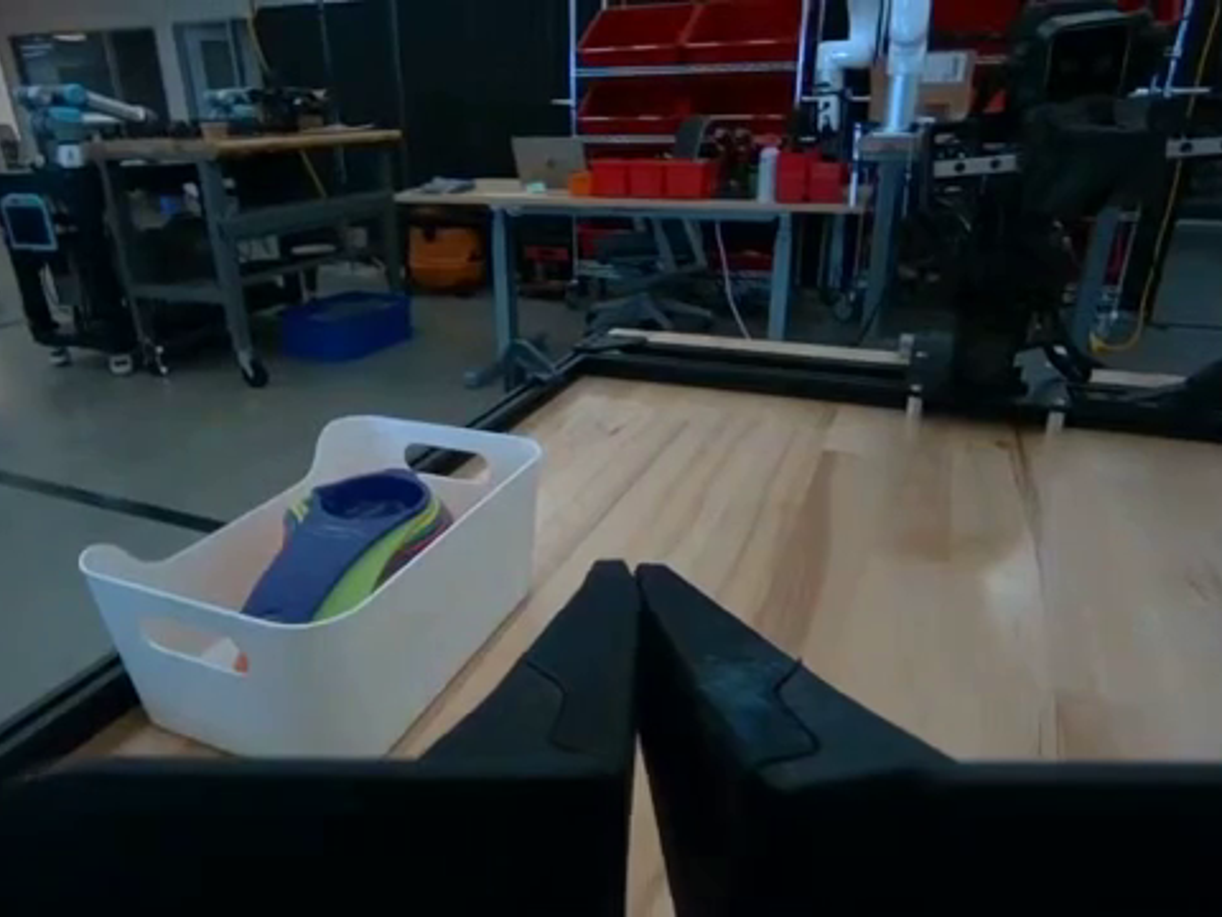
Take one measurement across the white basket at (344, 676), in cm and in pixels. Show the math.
Physical size ≈ 20.0 cm
Edges: (141, 699), (537, 495)
Apparent size = √((537 − 141)² + (699 − 495)²) = 445 px
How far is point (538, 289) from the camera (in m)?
4.56
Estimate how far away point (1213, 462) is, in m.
0.58
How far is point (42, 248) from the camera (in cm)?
364.8
